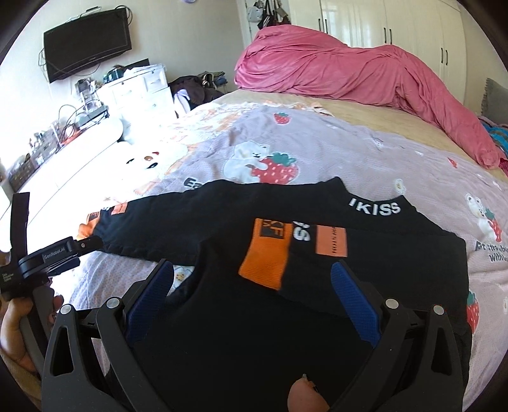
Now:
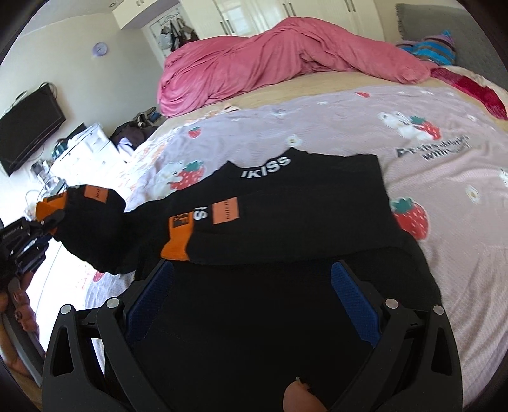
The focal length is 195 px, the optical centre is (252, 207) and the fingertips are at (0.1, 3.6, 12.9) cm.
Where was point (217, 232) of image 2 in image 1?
[318, 266]
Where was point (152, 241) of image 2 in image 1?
[216, 236]
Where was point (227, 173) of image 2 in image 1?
[333, 192]
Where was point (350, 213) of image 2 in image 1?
[442, 295]
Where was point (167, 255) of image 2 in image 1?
[248, 273]
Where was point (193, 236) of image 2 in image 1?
[289, 261]
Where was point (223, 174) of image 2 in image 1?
[329, 191]
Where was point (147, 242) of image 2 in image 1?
[209, 235]
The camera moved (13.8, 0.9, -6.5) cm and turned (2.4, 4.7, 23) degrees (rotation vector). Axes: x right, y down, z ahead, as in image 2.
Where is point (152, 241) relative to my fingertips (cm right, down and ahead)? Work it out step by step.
Match in image 1: (216, 236)
Lens distortion: too large to triangulate
Depth by eye ≈ 29.9 cm
Right of the camera ≈ -17.1 cm
Down from the camera ≈ 5.7 cm
Offset = (right, down, depth) - fingertips = (-17.1, 5.7, 29.9) - (0.1, 3.6, 12.9) = (-17.2, 2.1, 17.0) cm
Would the fingertips close on that exact spot? no
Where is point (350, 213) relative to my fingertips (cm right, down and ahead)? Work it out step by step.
Match in image 1: (442, 295)
Lens distortion: too large to triangulate
Depth by eye ≈ 22.1 cm
Right of the camera ≈ 12.1 cm
Down from the camera ≈ 0.7 cm
Offset = (right, down, depth) - fingertips = (12.1, 0.7, 22.1) - (0.1, 3.6, 12.9) = (12.0, -2.9, 9.2) cm
Would the fingertips close on that exact spot? no
